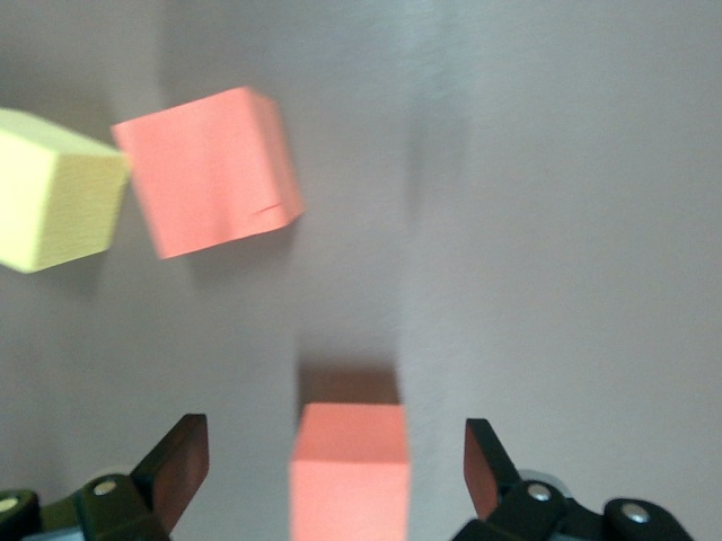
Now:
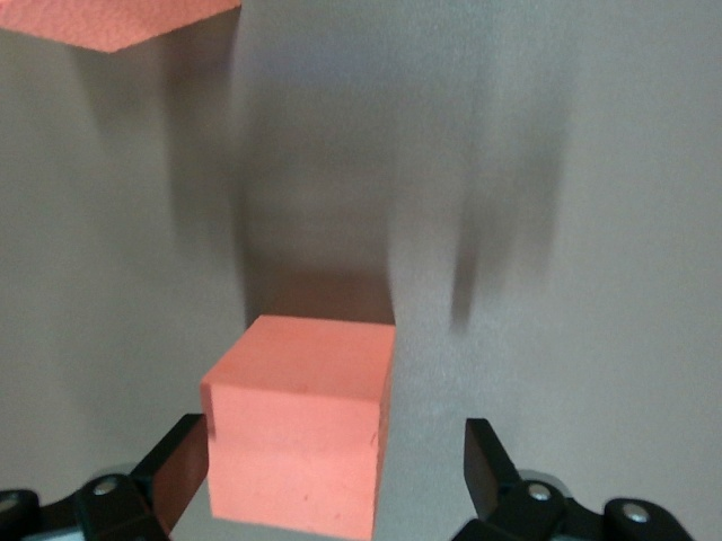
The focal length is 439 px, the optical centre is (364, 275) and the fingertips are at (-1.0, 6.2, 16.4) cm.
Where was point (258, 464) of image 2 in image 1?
[330, 513]
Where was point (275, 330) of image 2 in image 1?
[325, 415]
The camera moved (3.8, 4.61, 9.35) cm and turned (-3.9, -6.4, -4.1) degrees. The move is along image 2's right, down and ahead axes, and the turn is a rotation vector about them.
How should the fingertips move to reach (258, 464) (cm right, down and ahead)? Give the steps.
Match in image 1: (330, 513)
Lens distortion: small
With the camera's turn undone = (330, 513) rotated by (3.9, 6.4, 4.1) degrees = (364, 474)
Shift in x = 364 - 258 = 106 px
Pixels from centre = 364 - 364 = 0 px
Depth = (focal length · move right - pixels from centre · move ahead) / shift = (439 · 3.8 - 0 · 9.35) / 106 = (1668.2 - 0) / 106 = 1668.2 / 106 = 15.7 cm
Right of the camera = (x - centre x) · depth / focal length = (258 - 364) · 15.7 / 439 = -3.8 cm
Down from the camera = (y - centre y) · depth / focal length = (464 - 275) · 15.7 / 439 = 6.8 cm
Offset = (right, down, depth) - fingertips = (-3.8, 6.8, 15.7) - (-1.0, 6.2, 16.4) = (-2.8, 0.6, -0.7) cm
Would closing now pinch that exact spot? maybe
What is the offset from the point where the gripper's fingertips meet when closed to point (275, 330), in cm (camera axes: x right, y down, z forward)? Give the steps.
Match in image 1: (325, 415)
Lens distortion: small
With the camera's turn undone = (325, 415) rotated by (3.9, 6.4, 4.1) degrees = (366, 381)
Shift in x = 366 - 275 = 91 px
Pixels from centre = 366 - 364 = 2 px
Depth = (focal length · move right - pixels from centre · move ahead) / shift = (439 · 3.8 - 2 · 9.35) / 91 = (1668.2 - 18.7) / 91 = 1649.5 / 91 = 18.1 cm
Right of the camera = (x - centre x) · depth / focal length = (275 - 364) · 18.1 / 439 = -3.7 cm
Down from the camera = (y - centre y) · depth / focal length = (330 - 275) · 18.1 / 439 = 2.3 cm
Offset = (right, down, depth) - fingertips = (-3.7, 2.3, 18.1) - (-1.0, 6.2, 16.4) = (-2.7, -3.9, 1.7) cm
Would closing now pinch that exact spot? no
